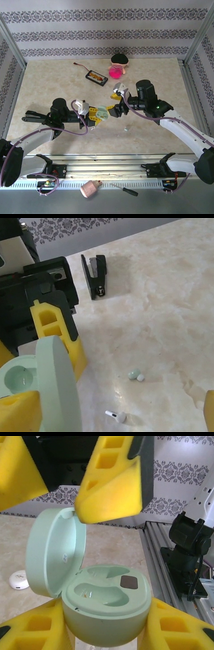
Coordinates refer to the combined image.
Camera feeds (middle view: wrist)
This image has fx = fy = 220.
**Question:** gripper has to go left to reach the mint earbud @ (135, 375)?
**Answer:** Nope.

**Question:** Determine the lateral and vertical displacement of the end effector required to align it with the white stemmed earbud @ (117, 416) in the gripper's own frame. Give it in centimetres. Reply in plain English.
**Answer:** Go 0.6 centimetres left and 19.7 centimetres down.

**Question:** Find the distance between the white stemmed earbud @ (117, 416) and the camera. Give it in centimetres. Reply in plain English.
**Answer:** I'd say 32.2 centimetres.

